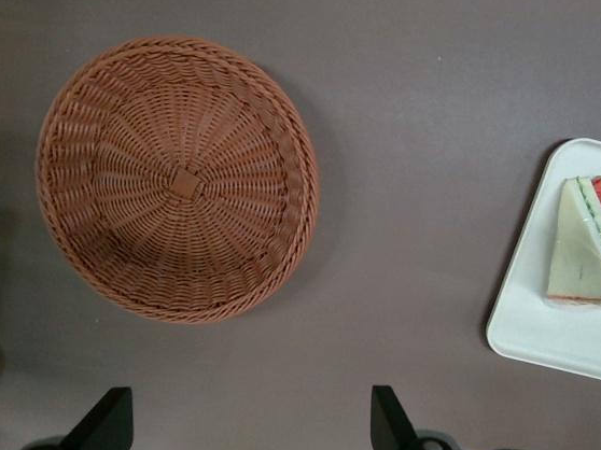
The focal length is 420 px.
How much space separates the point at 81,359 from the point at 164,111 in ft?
1.100

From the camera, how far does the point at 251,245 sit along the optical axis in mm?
476

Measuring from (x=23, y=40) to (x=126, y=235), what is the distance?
9.32 inches

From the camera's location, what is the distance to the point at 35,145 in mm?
481

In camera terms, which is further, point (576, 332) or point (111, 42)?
point (576, 332)

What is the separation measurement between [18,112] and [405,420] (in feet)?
1.734

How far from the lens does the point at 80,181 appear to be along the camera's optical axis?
462mm

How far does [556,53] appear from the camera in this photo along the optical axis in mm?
428

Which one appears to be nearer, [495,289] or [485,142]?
[485,142]

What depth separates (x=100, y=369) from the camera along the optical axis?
21.25 inches

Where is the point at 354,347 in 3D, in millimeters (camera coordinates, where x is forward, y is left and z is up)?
(512, -67, -150)

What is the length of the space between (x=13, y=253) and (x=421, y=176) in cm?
49.4

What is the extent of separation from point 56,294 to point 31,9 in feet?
1.066

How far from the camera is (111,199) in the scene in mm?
475

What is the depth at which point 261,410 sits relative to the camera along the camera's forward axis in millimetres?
538

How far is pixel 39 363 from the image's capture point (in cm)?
54.4

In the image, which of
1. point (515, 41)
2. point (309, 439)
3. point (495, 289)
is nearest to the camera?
point (515, 41)

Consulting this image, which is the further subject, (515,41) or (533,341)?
(533,341)

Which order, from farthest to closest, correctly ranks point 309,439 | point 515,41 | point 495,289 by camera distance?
point 309,439, point 495,289, point 515,41

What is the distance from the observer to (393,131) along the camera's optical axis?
1.491 feet

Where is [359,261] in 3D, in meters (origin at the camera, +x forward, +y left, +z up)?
(0.488, -0.069, -0.042)

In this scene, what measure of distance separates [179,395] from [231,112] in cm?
36.3

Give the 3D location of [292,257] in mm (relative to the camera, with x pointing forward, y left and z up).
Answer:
(432, 8, -34)
